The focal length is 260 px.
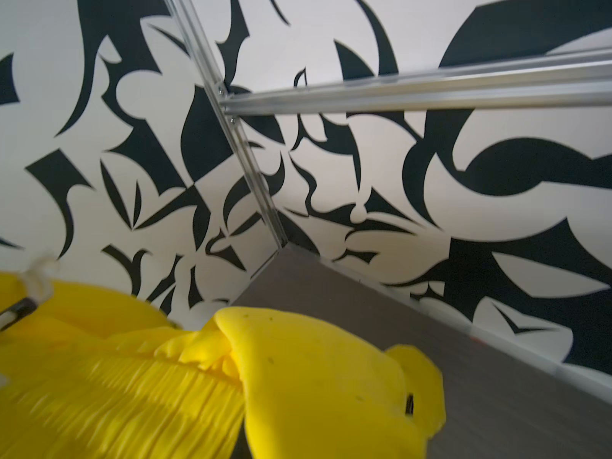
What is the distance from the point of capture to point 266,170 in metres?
0.678

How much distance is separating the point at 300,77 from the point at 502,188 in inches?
13.13

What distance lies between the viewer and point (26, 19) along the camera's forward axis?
14.37 inches

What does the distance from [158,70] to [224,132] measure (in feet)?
0.566

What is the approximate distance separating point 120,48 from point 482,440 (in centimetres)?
83.4

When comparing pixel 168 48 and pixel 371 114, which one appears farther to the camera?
pixel 168 48

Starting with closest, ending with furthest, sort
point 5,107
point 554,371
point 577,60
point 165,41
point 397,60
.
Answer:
point 577,60 → point 397,60 → point 5,107 → point 554,371 → point 165,41

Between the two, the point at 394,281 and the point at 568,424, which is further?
the point at 394,281

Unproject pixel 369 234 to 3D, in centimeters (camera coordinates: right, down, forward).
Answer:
(13.6, 1.1, 56.5)

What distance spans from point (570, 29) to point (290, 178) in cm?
48.1

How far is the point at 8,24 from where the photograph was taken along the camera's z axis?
354 millimetres

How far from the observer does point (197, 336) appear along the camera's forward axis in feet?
0.472

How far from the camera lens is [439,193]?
0.403 m

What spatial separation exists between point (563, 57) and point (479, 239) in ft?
0.769

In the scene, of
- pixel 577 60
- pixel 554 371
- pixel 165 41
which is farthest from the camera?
pixel 165 41

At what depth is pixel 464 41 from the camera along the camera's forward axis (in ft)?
0.906

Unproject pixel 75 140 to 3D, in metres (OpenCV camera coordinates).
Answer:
(-0.406, -0.147, 0.436)

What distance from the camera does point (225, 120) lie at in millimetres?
603

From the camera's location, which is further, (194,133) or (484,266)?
(194,133)

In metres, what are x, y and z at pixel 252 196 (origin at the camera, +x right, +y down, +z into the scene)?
(-0.157, -0.088, 0.739)

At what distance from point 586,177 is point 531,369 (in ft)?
1.001

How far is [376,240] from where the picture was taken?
0.562 metres

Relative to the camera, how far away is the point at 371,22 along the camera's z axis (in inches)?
12.48
